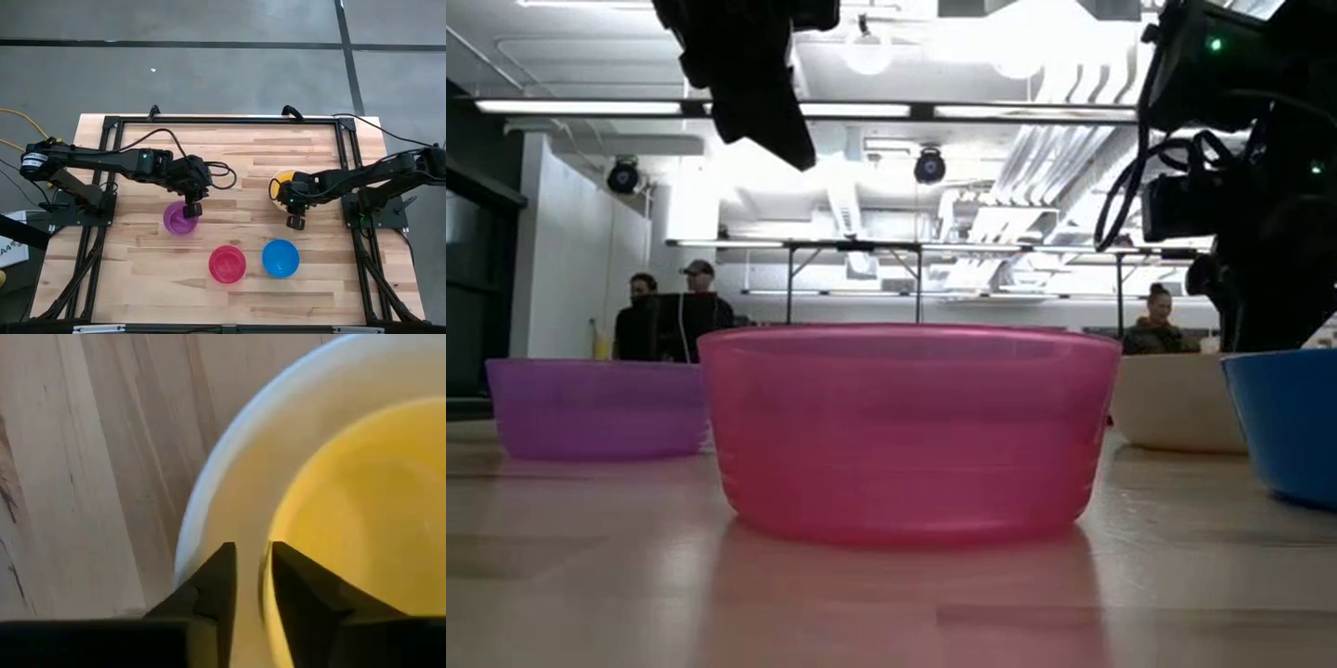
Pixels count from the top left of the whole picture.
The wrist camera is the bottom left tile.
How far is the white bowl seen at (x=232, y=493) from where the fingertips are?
1.1 inches.

